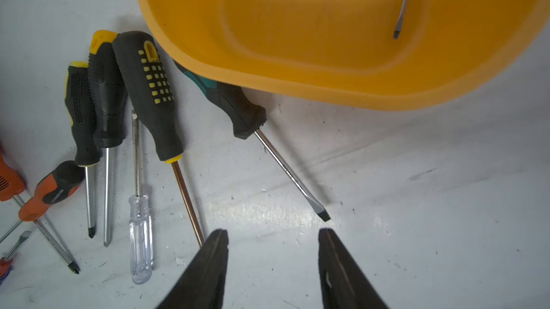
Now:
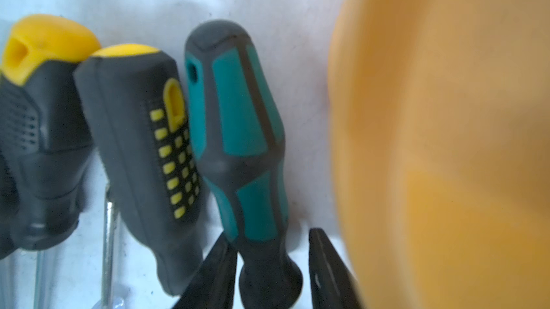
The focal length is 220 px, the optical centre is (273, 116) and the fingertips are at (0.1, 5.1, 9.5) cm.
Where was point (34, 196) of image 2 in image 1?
[102, 112]
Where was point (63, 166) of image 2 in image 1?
[112, 94]
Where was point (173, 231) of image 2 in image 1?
[155, 111]
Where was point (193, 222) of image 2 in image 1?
[169, 112]
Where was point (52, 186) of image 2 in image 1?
[109, 106]
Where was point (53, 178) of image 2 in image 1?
[109, 101]
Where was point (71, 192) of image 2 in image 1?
[118, 114]
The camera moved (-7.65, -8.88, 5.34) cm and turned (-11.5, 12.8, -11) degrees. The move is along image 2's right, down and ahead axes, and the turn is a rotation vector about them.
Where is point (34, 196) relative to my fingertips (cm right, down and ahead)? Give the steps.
Match in image 1: (102, 112)
Lens distortion: small
With the camera's turn undone = (102, 112) rotated by (11.5, -12.8, 11) degrees = (4, 12)
Parallax in y = 12 - 196 = -184 px
Pixels from centre = 12 - 116 = -104 px
Depth = (focal length × move down - pixels from centre × move ahead) / parallax = (220 × (-8.88) - (-104) × 5.34) / (-184) = (-1953.6 - (-555.36)) / (-184) = -1398.24 / (-184) = 7.6 cm
Right of the camera ≈ -8.3 cm
Down from the camera ≈ 2.6 cm
From the fingertips = (right, down, depth) - fingertips = (-8.3, 2.6, 7.6) - (0.1, 5.1, 9.5) = (-8.4, -2.5, -1.9) cm
Between the fingers? no
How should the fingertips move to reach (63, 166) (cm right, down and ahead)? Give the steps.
Match in image 1: (112, 94)
Lens distortion: small
With the camera's turn undone = (112, 94) rotated by (11.5, -12.8, 11) degrees = (20, -9)
Parallax in y = -9 - 166 = -175 px
Pixels from centre = -9 - 116 = -125 px
Depth = (focal length × move down - pixels from centre × move ahead) / parallax = (220 × (-8.88) - (-125) × 5.34) / (-175) = (-1953.6 - (-667.5)) / (-175) = -1286.1 / (-175) = 7.3 cm
Right of the camera = (x - centre x) × depth / focal length = (63 - 273) × 7.3 / 220 = -7.0 cm
Down from the camera = (y - centre y) × depth / focal length = (166 - 116) × 7.3 / 220 = 1.7 cm
From the fingertips = (right, down, depth) - fingertips = (-7.0, 1.7, 7.3) - (0.1, 5.1, 9.5) = (-7.1, -3.4, -2.2) cm
Between the fingers? no
